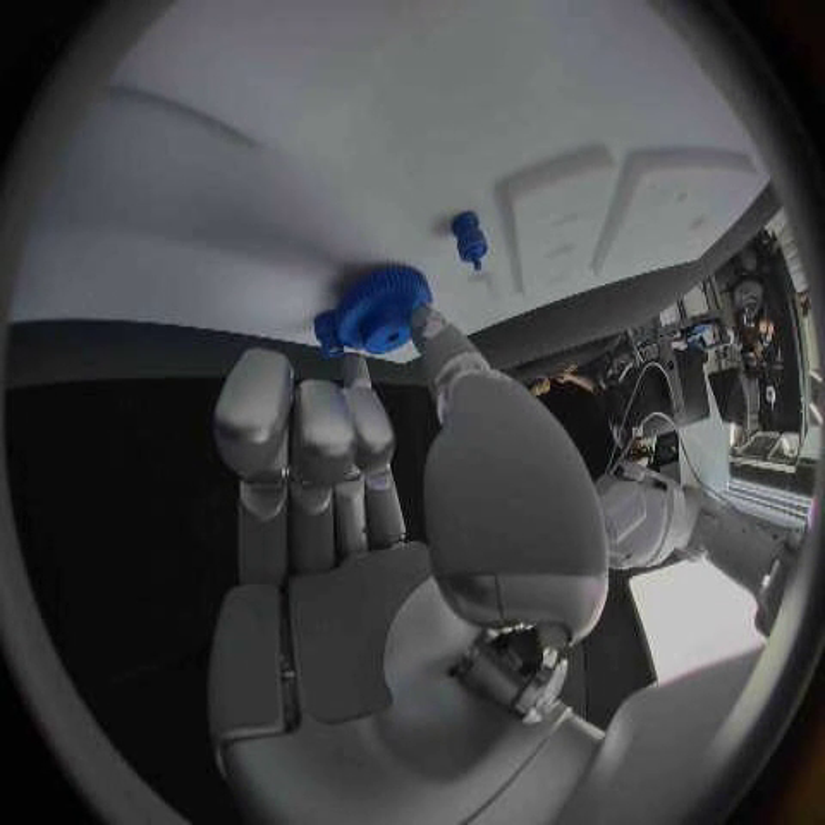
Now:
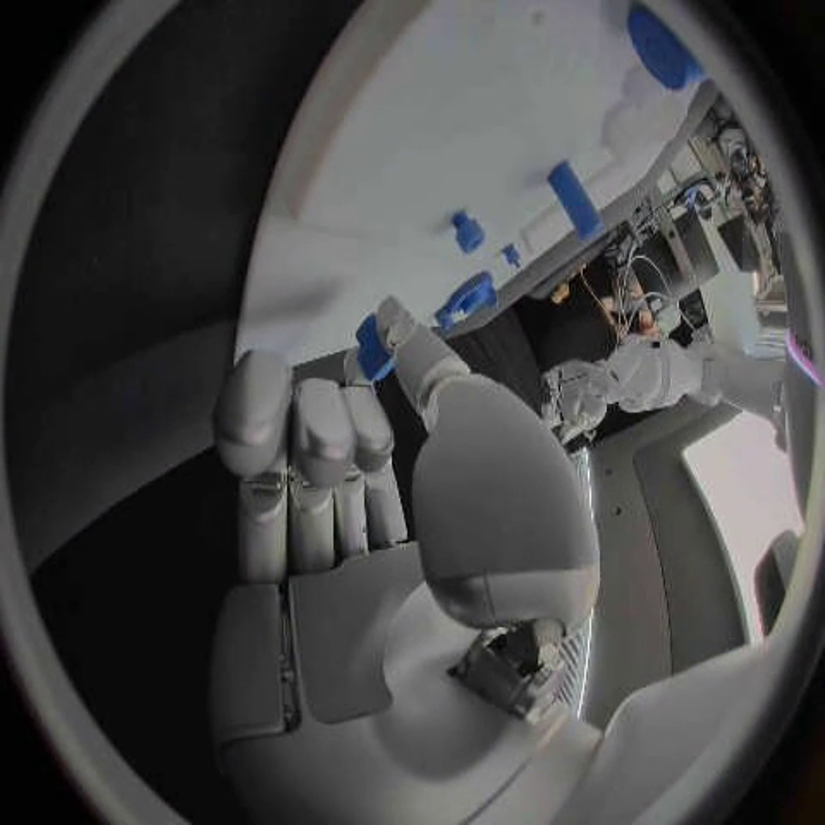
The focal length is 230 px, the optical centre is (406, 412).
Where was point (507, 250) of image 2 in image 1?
[462, 221]
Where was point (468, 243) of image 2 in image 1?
moved
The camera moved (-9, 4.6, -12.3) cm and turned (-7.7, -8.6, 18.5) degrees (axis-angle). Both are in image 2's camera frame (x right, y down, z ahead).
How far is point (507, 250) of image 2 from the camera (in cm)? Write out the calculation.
Same point in image 1: (462, 221)
Lens distortion: too large to triangulate
Estimated depth ≈ 19.7 cm
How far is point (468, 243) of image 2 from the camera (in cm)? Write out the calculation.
Same point in image 1: it moved, so can't triangulate
Estimated depth ≈ 9.1 cm
